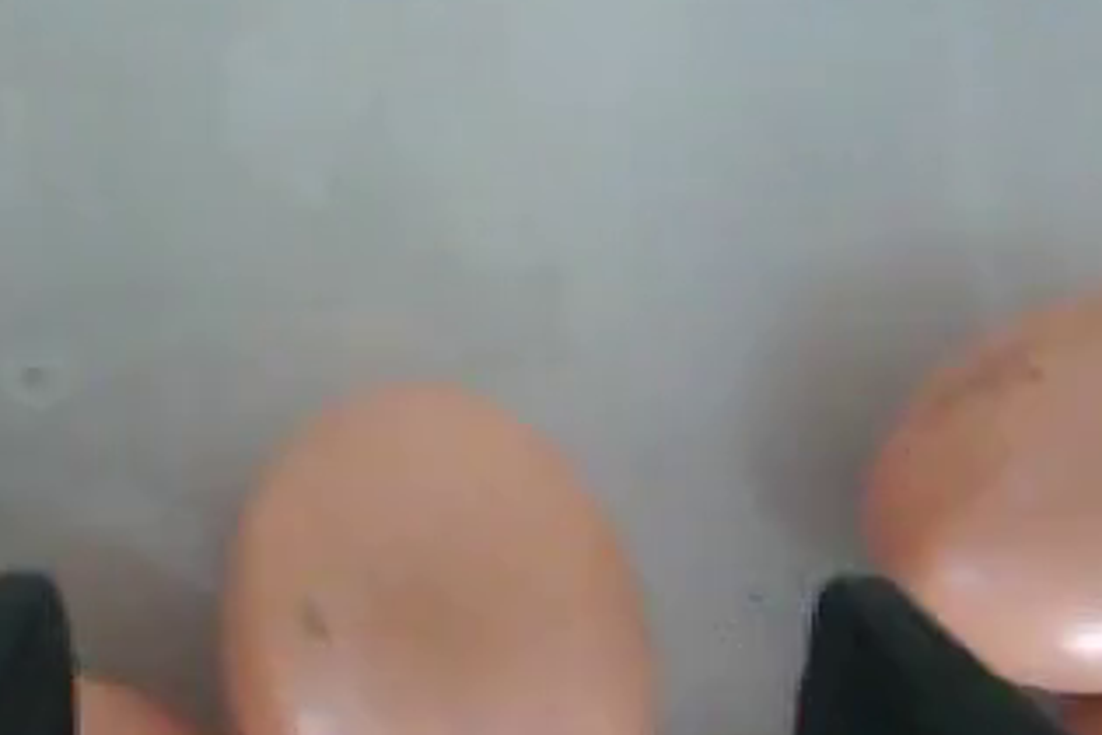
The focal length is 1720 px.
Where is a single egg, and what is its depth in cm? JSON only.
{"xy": [446, 698], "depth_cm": 16.1}
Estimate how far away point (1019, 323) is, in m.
0.188
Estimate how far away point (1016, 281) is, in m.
0.218
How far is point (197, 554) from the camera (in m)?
0.201
